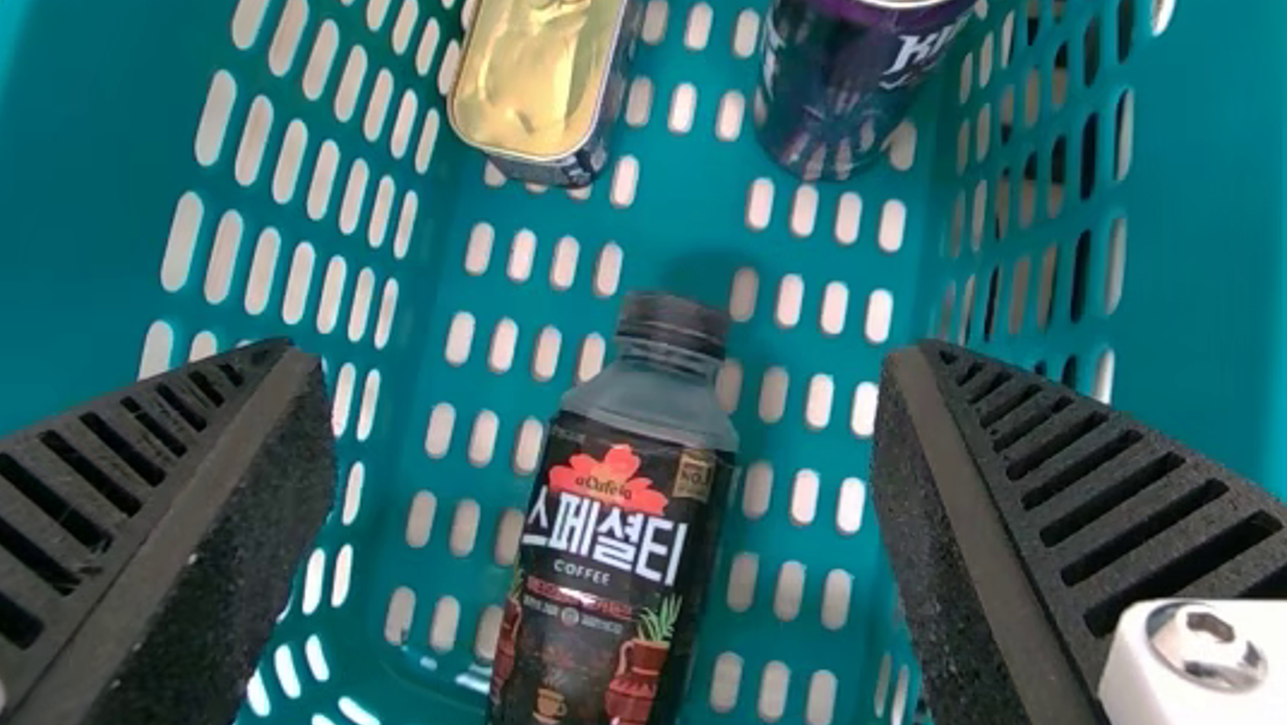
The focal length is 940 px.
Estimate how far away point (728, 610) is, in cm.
35.7
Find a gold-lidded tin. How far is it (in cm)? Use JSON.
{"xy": [553, 32], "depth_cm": 34.9}
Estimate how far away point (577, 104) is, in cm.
34.2
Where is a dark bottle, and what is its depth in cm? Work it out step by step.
Position in the image: (637, 469)
Edge pixels: (525, 527), (710, 571)
Size in pixels = sqrt((710 - 525)^2 + (571 - 527)^2) = 190 px
Real size: about 6.1 cm
Depth = focal length * real size / size in pixels = 940 * 6.1 / 190 = 30.2 cm
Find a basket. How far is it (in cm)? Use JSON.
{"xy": [205, 157], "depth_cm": 24.6}
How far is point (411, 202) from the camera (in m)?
0.355
